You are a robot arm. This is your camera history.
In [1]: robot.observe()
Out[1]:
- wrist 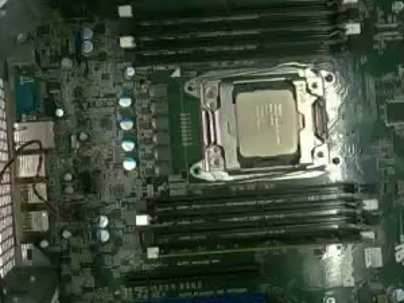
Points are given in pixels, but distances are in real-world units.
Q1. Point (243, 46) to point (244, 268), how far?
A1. 14.9 cm.

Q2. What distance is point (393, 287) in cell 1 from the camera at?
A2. 37.9 cm.

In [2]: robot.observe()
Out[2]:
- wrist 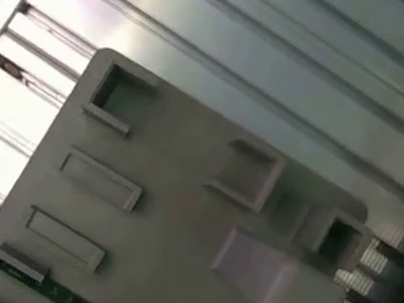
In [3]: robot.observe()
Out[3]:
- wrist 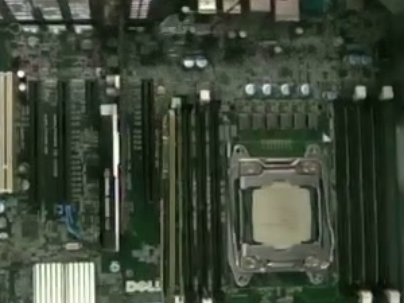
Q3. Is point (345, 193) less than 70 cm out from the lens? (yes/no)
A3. Yes.

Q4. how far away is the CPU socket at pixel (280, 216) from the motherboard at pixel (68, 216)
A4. 15.3 cm.

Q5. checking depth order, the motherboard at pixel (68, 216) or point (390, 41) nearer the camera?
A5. The motherboard at pixel (68, 216).

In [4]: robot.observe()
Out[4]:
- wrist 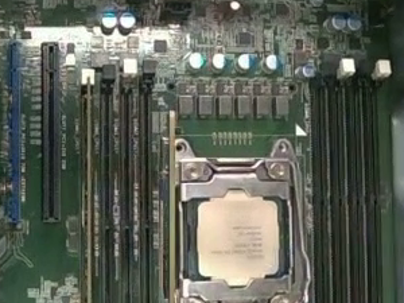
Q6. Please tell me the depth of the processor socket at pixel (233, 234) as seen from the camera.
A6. 28.0 cm.

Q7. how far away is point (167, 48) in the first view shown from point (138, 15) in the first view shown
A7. 3.0 cm.

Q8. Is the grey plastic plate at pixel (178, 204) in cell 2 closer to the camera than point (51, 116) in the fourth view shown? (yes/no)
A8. No.

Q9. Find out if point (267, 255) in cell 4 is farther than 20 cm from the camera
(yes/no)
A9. Yes.

